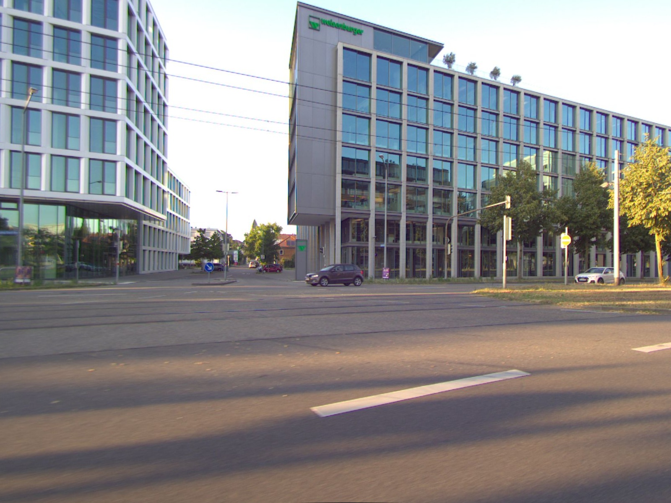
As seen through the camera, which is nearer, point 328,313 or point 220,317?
point 220,317

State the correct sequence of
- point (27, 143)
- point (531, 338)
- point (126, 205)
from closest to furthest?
1. point (531, 338)
2. point (27, 143)
3. point (126, 205)

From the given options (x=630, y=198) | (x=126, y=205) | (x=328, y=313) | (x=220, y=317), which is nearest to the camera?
(x=220, y=317)

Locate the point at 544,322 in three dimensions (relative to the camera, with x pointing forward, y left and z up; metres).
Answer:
(9.09, -4.70, -1.52)

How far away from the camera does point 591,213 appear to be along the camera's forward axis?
41.3 m

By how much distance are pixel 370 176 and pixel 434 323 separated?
3868cm

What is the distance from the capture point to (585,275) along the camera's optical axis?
96.0 feet

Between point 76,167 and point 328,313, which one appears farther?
point 76,167

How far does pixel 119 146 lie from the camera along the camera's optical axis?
3642 centimetres

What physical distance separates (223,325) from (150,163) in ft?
145

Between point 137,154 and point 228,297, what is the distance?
33.8m

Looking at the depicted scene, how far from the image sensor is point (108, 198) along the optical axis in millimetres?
36264

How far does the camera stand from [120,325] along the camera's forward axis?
7.98 m

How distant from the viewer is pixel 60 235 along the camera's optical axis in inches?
1443

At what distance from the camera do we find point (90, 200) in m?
36.7

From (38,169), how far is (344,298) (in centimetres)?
3286

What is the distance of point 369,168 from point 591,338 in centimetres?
4008

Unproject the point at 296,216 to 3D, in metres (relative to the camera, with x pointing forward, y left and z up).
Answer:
(49.87, 4.60, 4.10)

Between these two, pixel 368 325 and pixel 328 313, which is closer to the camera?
pixel 368 325

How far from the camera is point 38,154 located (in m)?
34.3

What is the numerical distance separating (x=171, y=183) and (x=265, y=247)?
23.3 meters

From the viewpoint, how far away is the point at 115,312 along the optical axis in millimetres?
9852

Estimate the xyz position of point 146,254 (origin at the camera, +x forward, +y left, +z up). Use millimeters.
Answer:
(63245, 28278, -460)
